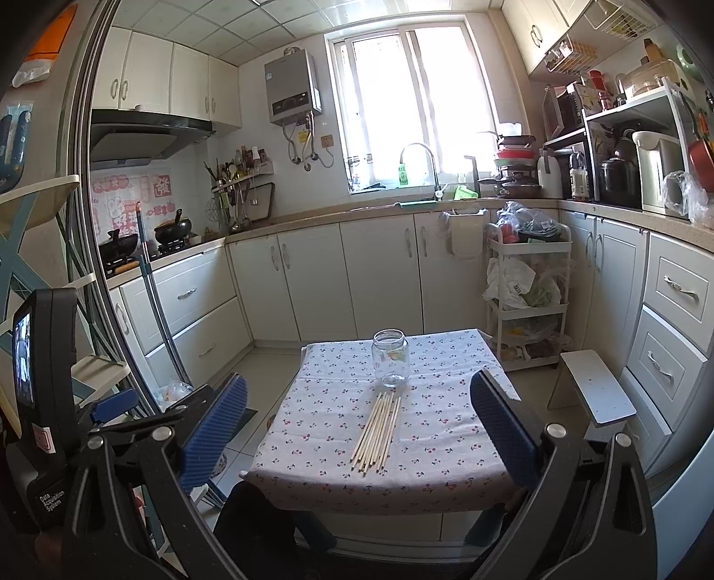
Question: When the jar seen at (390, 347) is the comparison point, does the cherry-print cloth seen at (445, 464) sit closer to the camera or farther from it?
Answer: closer

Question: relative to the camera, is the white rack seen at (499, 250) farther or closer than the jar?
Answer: farther

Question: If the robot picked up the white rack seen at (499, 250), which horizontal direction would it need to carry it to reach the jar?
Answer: left

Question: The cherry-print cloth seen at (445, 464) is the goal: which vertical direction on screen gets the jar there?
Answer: down

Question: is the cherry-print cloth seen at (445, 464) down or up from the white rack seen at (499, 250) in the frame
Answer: down

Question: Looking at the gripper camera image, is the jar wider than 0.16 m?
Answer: no

